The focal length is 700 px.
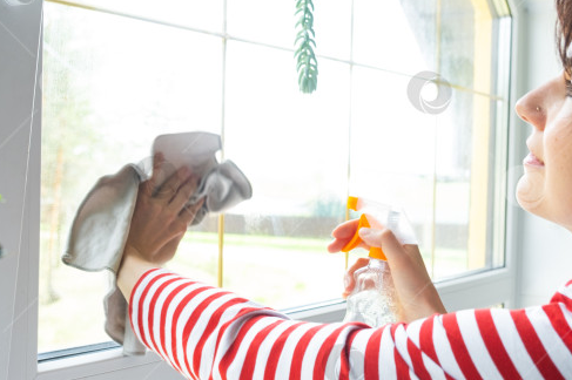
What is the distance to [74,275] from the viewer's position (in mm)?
724

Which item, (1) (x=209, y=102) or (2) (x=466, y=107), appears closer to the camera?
(1) (x=209, y=102)

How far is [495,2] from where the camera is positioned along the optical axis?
1547 millimetres

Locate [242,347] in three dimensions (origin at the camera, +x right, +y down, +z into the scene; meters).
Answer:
(-0.04, 0.13, 0.58)

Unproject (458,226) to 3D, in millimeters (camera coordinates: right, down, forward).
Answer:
(371, 80, 1479)

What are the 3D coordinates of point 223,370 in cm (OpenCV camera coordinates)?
(-5, 15, 59)

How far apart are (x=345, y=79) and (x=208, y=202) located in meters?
0.48

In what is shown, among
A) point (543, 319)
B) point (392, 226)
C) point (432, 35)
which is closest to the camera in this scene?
point (543, 319)

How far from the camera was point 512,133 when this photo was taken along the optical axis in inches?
62.7

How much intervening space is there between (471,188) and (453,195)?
11 cm

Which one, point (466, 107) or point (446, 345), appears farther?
point (466, 107)

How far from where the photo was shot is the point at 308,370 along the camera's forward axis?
1.80 feet

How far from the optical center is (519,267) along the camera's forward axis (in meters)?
1.66

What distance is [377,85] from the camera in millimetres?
1171

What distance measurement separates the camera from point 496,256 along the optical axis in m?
1.62

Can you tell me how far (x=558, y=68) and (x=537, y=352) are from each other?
3.97 feet

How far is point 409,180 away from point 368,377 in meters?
0.78

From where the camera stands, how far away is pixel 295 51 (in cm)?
92

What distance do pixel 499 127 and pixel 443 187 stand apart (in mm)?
298

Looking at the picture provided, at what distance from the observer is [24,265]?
0.65 metres

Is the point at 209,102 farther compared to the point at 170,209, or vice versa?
the point at 209,102

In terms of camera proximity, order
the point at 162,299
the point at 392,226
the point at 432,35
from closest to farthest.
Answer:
the point at 162,299
the point at 392,226
the point at 432,35

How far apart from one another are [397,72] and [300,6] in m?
0.41
